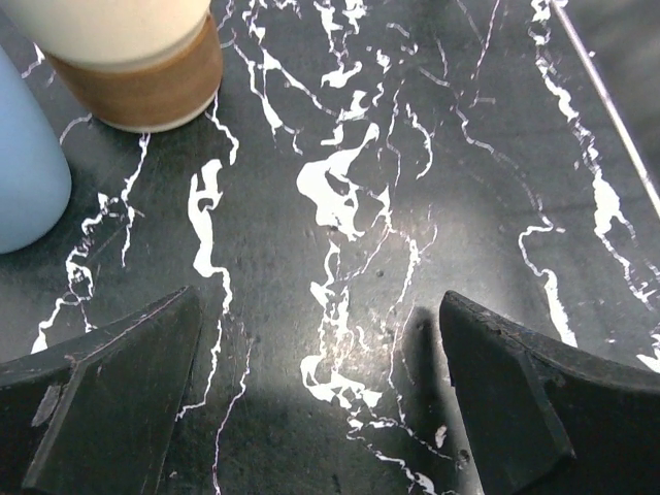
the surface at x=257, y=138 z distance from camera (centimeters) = 18.1
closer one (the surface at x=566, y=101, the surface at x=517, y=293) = surface at x=517, y=293
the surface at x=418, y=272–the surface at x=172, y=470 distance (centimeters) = 11.4
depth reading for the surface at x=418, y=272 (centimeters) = 16.4
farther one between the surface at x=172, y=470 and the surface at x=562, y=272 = surface at x=562, y=272
